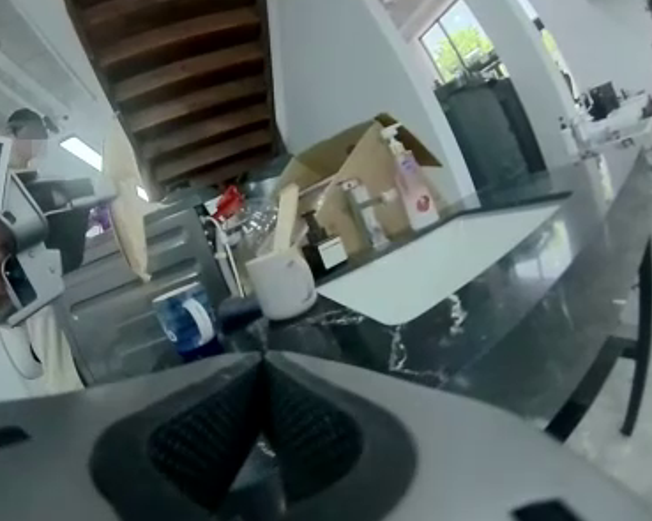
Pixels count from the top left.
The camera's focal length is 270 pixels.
- Ranking the point at <145, 347> and the point at <76, 75> by distance from the camera, which comes out farther?
Options: the point at <145, 347> | the point at <76, 75>
- the point at <76, 75>
- Please report the distance between the lens and the point at <48, 258>.
Options: 8.6 cm | 5.0 cm | 14.8 cm
- 14.8 cm
- Need depth of the point at <119, 359> from the camera.
Options: 211.7 cm | 32.2 cm | 113.0 cm | 60.3 cm
- 60.3 cm
- Estimate depth: the point at <333, 9>.
Options: 201.6 cm | 104.4 cm | 389.5 cm
- 104.4 cm
- Is the point at <195, 241> at less than 40 cm from the camera?
Options: Yes | No
- No
- If you measured straight from the point at <76, 75> to the point at <71, 311> with a ruler, what would you get?
Options: 137.5 cm | 69.5 cm | 193.5 cm | 97.8 cm
- 193.5 cm
- The point at <71, 311> closer than 30 cm to the lens?
Options: Yes | No
- No
